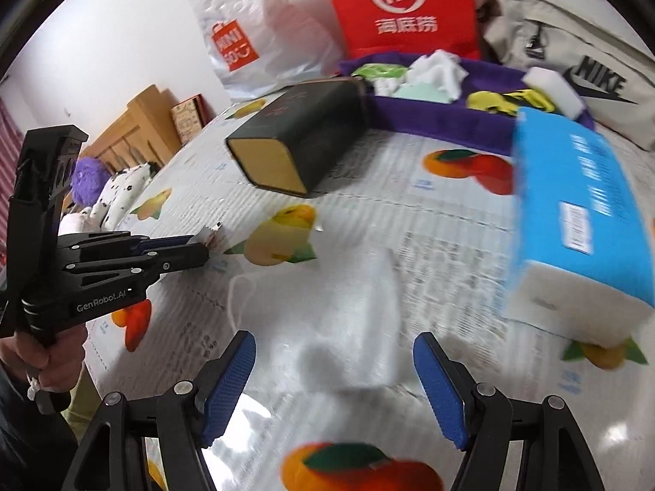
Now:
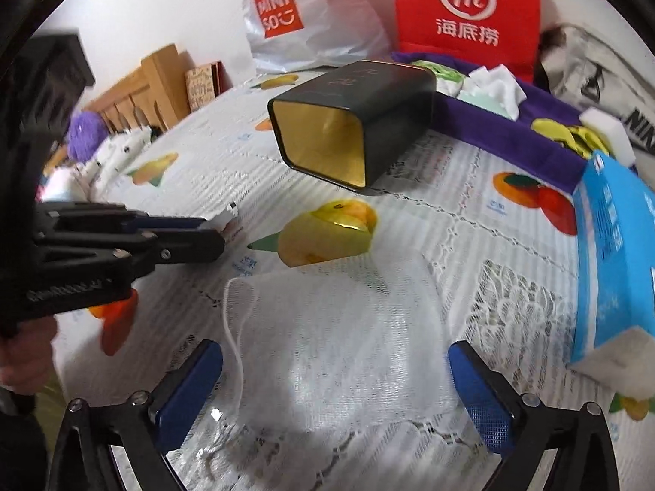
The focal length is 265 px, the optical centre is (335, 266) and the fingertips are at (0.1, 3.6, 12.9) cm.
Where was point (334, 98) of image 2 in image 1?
[267, 129]
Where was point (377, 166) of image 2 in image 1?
[314, 174]
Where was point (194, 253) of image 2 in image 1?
[187, 262]
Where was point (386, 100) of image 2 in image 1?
[308, 120]
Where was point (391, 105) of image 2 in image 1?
[312, 123]
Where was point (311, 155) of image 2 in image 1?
[266, 175]
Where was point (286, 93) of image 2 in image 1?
[237, 131]
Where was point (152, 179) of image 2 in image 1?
[153, 213]
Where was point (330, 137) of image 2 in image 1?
[273, 160]
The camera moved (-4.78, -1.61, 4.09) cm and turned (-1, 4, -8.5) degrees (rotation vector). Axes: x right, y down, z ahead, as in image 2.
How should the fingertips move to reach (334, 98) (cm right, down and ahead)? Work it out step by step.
In image 1: (267, 129)
Lens distortion: too large to triangulate
Depth by eye ≈ 13.5 cm
Right of the camera ≈ -0.1 cm
Down from the camera ≈ -10.0 cm
From the fingertips = (right, down, depth) − fingertips = (-0.1, -10.0, 13.5) − (0.1, 3.6, 12.9) = (-0.2, -13.6, 0.6) cm
Between the fingers? no
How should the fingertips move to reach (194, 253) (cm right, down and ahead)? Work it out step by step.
In image 1: (187, 262)
Lens distortion: too large to triangulate
Depth by eye ≈ 13.0 cm
Right of the camera ≈ -7.7 cm
Down from the camera ≈ -0.7 cm
From the fingertips = (right, down, depth) − fingertips = (-7.7, -0.7, 13.0) − (0.1, 3.6, 12.9) = (-7.8, -4.3, 0.1) cm
Between the fingers? no
